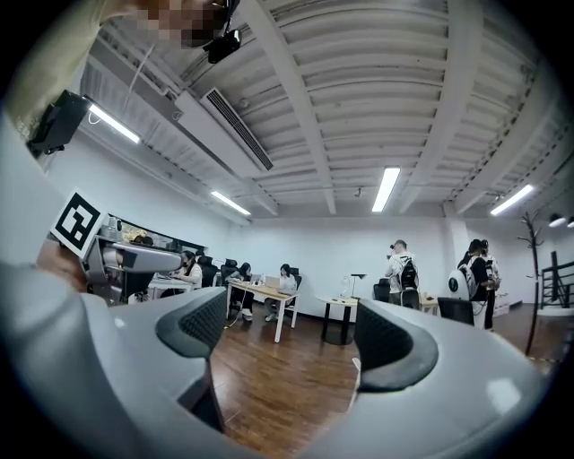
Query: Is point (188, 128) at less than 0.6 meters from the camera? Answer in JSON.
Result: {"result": false}
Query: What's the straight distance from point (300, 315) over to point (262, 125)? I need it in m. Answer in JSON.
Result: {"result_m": 3.83}
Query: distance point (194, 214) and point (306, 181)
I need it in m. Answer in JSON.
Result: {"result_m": 3.20}
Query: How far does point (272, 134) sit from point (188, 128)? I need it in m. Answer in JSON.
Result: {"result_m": 1.16}
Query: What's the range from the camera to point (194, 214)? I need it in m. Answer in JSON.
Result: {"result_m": 3.40}
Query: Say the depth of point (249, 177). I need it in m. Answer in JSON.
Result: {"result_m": 2.76}
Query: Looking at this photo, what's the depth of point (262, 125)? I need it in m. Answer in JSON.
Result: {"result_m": 1.59}
